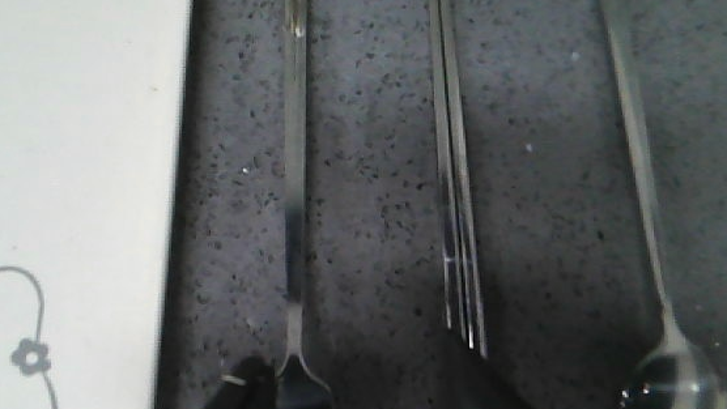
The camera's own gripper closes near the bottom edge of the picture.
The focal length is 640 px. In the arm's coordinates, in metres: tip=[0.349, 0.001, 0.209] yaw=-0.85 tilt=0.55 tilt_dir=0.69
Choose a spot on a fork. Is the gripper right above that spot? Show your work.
Fork: at (305, 397)
Where the gripper would land: (358, 378)
Offset right in the picture ≈ -0.017 m
Offset up in the picture ≈ -0.005 m
Picture right, in the arm's axes = (cos(yaw), sin(yaw)) = (cos(-0.85), sin(-0.85)) = (0.660, -0.751)
Picture up, in the arm's axes = (-sin(yaw), cos(yaw)) = (0.751, 0.660)
Move = offset right × picture right + offset up × picture up = -0.017 × (0.660, -0.751) + (-0.005) × (0.751, 0.660) = (-0.015, 0.009) m
New position = tip + move = (0.349, 0.001) + (-0.015, 0.009) = (0.334, 0.010) m
Length of the move = √((-0.015)² + 0.009²) = 0.017 m
Lined up (within 0.02 m)? 0.017 < 0.02, so yes
